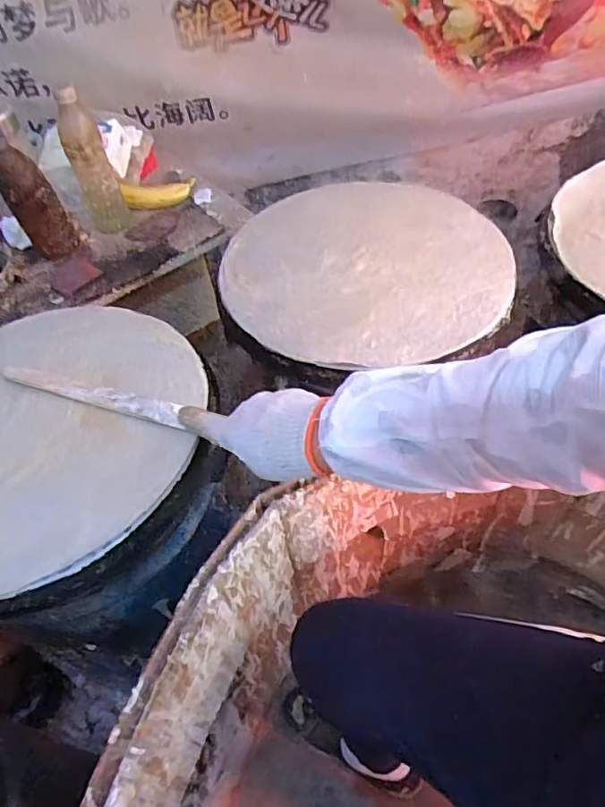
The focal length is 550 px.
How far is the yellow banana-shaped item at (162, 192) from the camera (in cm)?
98.8
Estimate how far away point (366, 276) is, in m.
0.715
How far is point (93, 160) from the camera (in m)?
0.858
